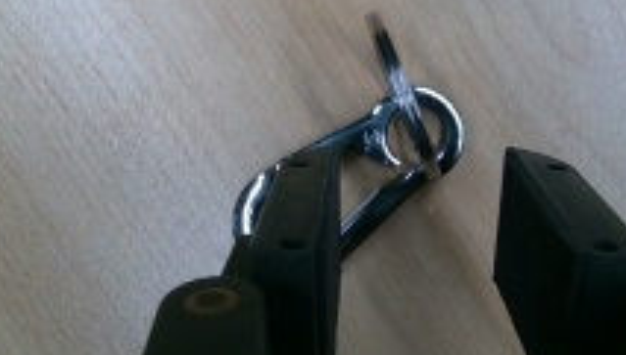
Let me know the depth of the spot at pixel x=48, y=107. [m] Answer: 0.127 metres
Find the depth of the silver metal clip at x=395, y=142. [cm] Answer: 12.2 centimetres
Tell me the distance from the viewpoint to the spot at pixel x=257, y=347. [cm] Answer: 6.2 centimetres
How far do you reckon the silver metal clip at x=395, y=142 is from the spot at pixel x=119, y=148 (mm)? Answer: 53 millimetres
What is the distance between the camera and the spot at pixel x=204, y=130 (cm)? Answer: 12.6 centimetres
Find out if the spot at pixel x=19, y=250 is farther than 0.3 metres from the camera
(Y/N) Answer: N
